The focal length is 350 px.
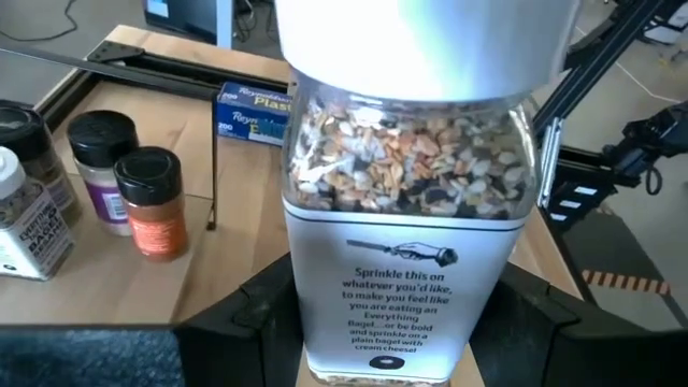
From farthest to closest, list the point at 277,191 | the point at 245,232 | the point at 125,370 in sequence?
the point at 277,191
the point at 245,232
the point at 125,370

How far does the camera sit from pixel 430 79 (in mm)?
48

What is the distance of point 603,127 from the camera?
7.167ft

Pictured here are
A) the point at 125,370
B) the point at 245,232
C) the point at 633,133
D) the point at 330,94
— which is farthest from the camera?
the point at 633,133

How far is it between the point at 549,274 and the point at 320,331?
1.692 ft

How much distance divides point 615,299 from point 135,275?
6.479 ft

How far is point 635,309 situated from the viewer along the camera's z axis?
1.593m

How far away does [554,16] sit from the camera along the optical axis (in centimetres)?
4.6

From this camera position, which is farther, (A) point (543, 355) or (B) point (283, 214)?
(B) point (283, 214)

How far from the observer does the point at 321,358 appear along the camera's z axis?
94mm

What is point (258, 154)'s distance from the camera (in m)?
0.507

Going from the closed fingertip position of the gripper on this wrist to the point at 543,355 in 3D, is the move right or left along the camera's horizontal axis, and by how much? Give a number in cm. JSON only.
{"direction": "right", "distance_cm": 2.4}

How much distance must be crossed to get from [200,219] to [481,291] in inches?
13.34

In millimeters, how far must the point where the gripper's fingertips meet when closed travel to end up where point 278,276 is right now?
40

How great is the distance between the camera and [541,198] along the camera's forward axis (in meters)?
0.604

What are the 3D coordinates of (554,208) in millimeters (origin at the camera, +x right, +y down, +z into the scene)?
(451, 25, 750)

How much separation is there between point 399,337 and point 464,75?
0.063 metres

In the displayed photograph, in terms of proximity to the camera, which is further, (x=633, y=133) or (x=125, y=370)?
(x=633, y=133)

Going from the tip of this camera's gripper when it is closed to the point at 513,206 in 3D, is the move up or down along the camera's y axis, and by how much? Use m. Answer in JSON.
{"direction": "up", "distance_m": 0.017}

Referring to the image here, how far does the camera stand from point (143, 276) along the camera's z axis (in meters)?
0.304

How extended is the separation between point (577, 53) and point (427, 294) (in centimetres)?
61.5

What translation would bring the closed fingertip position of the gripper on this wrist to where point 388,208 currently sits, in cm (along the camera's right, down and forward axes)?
(-0.3, -1.7, -5.1)

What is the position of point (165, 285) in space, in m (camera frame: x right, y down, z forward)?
(-0.159, 0.078, 0.304)

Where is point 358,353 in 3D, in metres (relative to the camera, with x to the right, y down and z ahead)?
(0.003, 0.041, 0.091)

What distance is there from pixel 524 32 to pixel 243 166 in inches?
18.49

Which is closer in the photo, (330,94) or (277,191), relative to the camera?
(330,94)

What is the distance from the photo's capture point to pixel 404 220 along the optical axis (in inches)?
2.37
